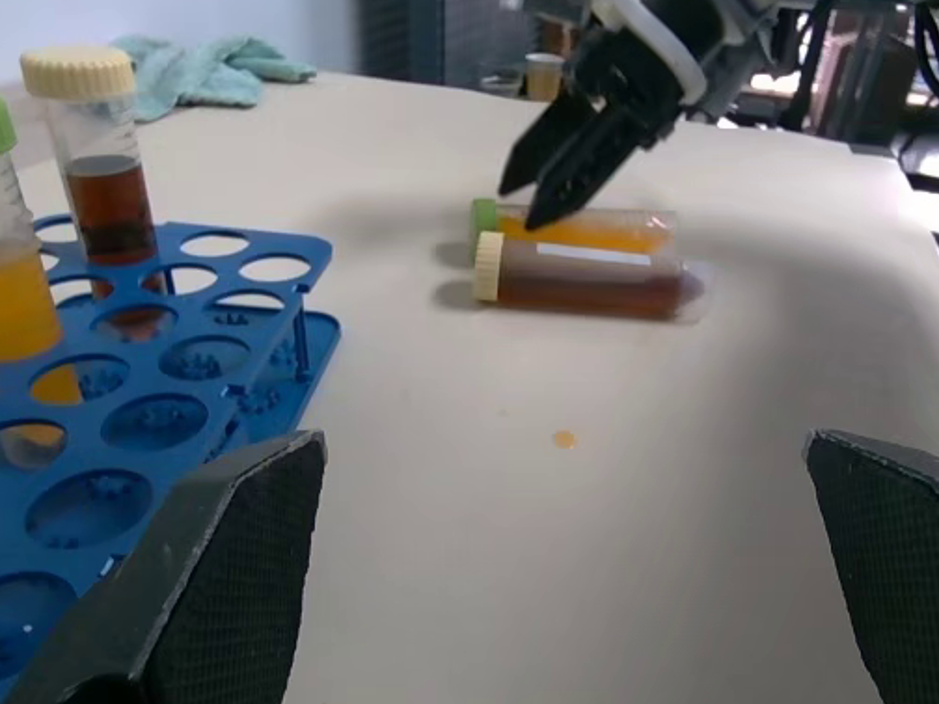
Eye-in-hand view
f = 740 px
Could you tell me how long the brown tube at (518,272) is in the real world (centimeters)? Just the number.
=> 11.9
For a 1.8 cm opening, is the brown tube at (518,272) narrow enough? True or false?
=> False.
